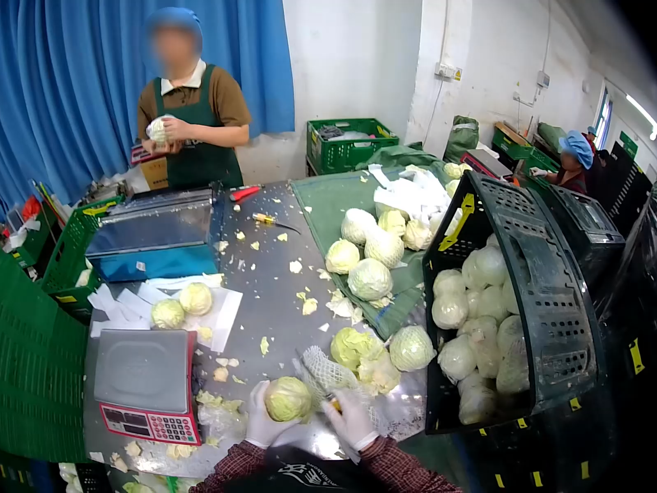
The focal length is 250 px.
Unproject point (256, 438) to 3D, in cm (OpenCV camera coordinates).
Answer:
(-12.8, 38.0, 37.7)

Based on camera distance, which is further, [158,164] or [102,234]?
[158,164]

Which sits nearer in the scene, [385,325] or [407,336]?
[407,336]

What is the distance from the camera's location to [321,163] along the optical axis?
1613 mm

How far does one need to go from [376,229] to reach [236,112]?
652mm

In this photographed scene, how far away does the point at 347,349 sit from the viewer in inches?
25.23

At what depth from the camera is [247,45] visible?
1101 millimetres

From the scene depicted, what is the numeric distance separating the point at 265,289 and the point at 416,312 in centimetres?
47.3

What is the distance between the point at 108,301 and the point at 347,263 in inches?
31.97

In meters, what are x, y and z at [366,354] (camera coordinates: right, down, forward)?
(0.108, 0.292, 0.639)

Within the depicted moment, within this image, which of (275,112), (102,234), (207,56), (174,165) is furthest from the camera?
(275,112)

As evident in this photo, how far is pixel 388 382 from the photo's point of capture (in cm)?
58.9

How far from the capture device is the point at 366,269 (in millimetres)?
693

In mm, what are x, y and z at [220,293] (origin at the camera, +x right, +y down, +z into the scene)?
(-328, 147, 715)

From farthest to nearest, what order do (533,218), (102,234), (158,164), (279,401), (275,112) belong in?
1. (275,112)
2. (158,164)
3. (102,234)
4. (533,218)
5. (279,401)

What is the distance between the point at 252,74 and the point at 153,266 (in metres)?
1.257

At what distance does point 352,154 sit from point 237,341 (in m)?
1.382

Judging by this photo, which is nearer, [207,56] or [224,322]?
[224,322]

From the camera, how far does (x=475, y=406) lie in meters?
0.426

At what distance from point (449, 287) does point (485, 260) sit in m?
0.192

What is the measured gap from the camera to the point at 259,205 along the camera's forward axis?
39.12 inches

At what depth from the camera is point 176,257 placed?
70.7 centimetres

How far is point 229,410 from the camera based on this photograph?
1.508 feet
